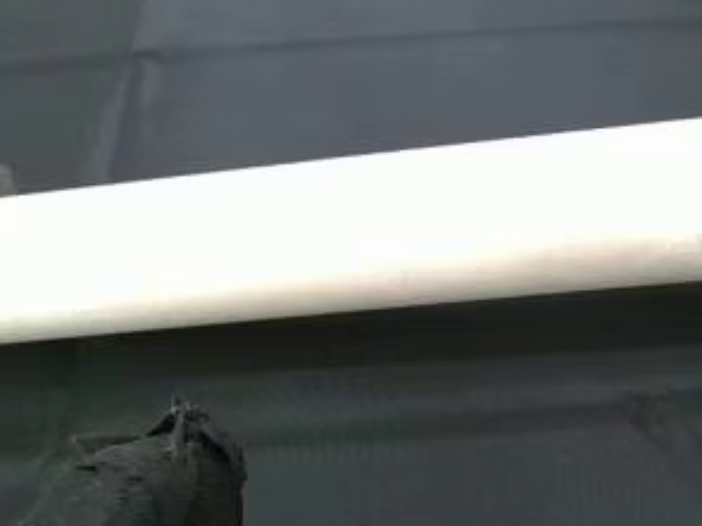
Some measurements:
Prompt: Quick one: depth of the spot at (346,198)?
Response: approx. 206 millimetres

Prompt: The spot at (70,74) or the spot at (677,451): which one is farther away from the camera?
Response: the spot at (70,74)

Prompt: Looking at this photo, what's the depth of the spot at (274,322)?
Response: approx. 226 millimetres

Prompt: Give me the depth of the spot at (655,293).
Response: approx. 223 millimetres

